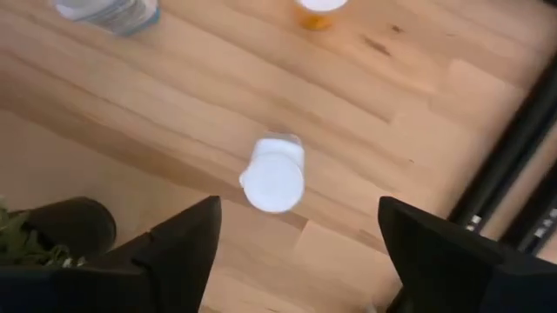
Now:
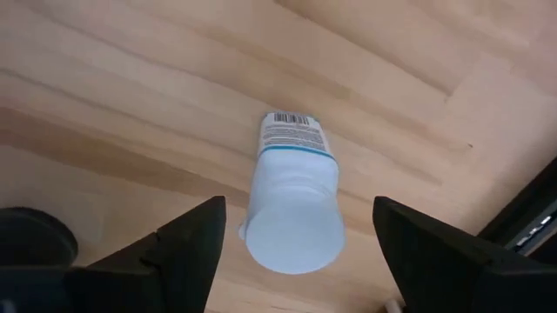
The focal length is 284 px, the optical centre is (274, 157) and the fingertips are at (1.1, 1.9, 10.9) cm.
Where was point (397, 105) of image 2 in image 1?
[353, 129]
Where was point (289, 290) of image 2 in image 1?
[282, 291]
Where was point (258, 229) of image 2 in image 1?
[251, 179]
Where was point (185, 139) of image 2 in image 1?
[208, 148]
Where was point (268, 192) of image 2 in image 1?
[258, 158]
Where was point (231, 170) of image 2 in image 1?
[236, 173]
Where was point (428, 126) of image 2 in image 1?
[377, 144]
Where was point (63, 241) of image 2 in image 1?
[109, 225]
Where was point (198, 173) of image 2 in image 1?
[213, 174]
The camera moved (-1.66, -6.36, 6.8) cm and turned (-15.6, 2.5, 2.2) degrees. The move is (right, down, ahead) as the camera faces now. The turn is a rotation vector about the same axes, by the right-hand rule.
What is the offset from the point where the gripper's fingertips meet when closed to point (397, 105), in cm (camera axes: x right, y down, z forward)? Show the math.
Same point in image 1: (353, 129)
Lens distortion: small
Corrected for the turn = (353, 129) rotated by (15.6, -2.5, -2.2) degrees = (342, 44)
Shift in y = 44 − 105 = -61 px
Pixels from centre = 44 − 157 = -113 px
Depth = (focal length × move down − pixels from centre × move ahead) / shift = (284 × (-6.36) − (-113) × 6.8) / (-61) = (-1806.24 − (-768.4)) / (-61) = -1037.84 / (-61) = 17.0 cm
Right of the camera = (x − centre x) × depth / focal length = (397 − 274) × 17.0 / 284 = 7.4 cm
Down from the camera = (y − centre y) × depth / focal length = (105 − 157) × 17.0 / 284 = -3.1 cm
From the fingertips = (right, down, depth) − fingertips = (7.4, -3.1, 17.0) − (1.1, 1.9, 10.9) = (6.3, -5.0, 6.1) cm
Would the fingertips close on that exact spot? no
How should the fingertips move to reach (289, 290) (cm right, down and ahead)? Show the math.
Same point in image 1: (282, 291)
Lens distortion: small
Corrected for the turn = (282, 291) rotated by (15.6, -2.5, -2.2) degrees = (273, 205)
Shift in y = 205 − 290 = -85 px
Pixels from centre = 205 − 157 = 48 px
Depth = (focal length × move down − pixels from centre × move ahead) / shift = (284 × (-6.36) − 48 × 6.8) / (-85) = (-1806.24 − 326.4) / (-85) = -2132.64 / (-85) = 25.1 cm
Right of the camera = (x − centre x) × depth / focal length = (289 − 274) × 25.1 / 284 = 1.3 cm
Down from the camera = (y − centre y) × depth / focal length = (290 − 157) × 25.1 / 284 = 11.8 cm
From the fingertips = (right, down, depth) − fingertips = (1.3, 11.8, 25.1) − (1.1, 1.9, 10.9) = (0.2, 9.9, 14.2) cm
Would the fingertips close on that exact spot? no
